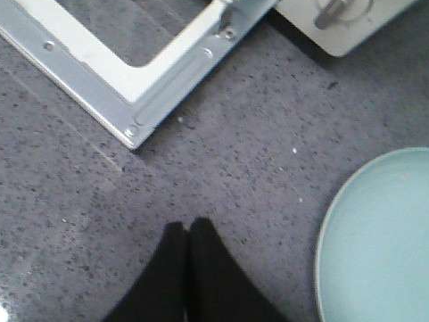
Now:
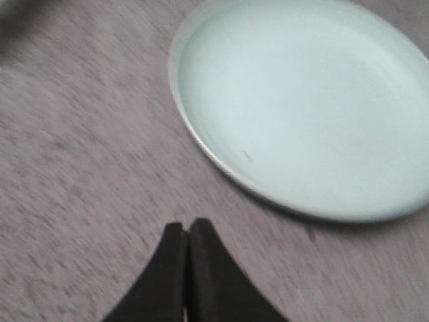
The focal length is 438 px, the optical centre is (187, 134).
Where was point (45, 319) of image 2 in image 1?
out of view
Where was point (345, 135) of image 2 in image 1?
out of view
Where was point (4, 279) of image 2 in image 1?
out of view
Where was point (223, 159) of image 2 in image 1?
out of view
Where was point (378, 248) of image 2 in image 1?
out of view
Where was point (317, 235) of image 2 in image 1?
out of view
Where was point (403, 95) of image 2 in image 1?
out of view
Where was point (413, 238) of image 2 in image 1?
out of view
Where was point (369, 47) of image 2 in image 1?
out of view
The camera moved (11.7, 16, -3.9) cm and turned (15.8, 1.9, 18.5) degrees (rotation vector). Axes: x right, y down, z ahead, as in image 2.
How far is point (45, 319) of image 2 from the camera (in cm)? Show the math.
Match in image 1: out of view, so can't triangulate
Depth ≈ 22.7 cm
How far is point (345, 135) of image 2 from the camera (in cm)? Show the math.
Match in image 1: out of view, so can't triangulate
Depth ≈ 32.2 cm
